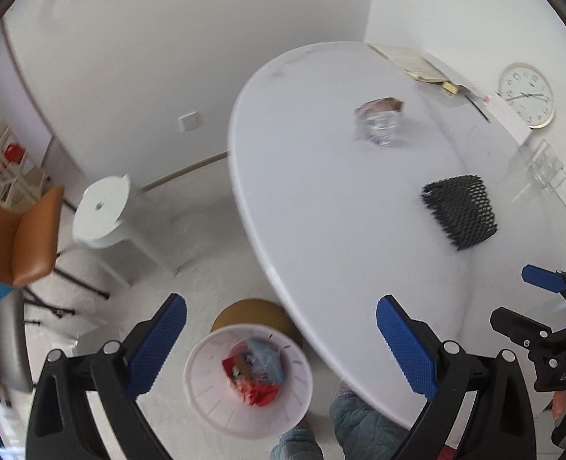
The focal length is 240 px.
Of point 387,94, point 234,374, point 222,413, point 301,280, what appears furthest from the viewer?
point 234,374

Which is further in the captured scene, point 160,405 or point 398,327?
point 160,405

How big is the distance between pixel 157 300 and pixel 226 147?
916 millimetres

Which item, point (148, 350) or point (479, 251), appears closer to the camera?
point (148, 350)

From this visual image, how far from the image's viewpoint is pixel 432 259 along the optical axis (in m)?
0.262

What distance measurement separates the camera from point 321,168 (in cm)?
32.4

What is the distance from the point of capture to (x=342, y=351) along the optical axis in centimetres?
21.3

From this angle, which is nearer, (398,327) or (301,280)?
(398,327)

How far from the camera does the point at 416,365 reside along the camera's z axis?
67 millimetres

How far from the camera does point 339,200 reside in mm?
298

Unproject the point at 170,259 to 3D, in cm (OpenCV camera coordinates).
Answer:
(-54.3, 14.0, 103.5)

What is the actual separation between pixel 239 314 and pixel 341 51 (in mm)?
895

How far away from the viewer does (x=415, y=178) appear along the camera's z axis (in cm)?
32.6

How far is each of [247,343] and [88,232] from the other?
65.5cm

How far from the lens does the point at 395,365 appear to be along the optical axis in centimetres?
20.3

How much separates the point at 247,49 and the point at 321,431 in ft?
5.502

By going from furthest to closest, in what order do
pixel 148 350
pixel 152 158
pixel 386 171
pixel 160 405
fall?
pixel 152 158
pixel 160 405
pixel 386 171
pixel 148 350

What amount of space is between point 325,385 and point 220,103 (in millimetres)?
1371

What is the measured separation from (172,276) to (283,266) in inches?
36.18

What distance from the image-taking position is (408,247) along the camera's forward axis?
270 mm

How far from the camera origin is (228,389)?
0.494 meters

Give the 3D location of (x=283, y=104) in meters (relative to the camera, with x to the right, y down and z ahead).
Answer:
(0.001, -0.235, 0.400)

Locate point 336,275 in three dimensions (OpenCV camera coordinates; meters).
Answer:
(0.059, 0.050, 0.251)
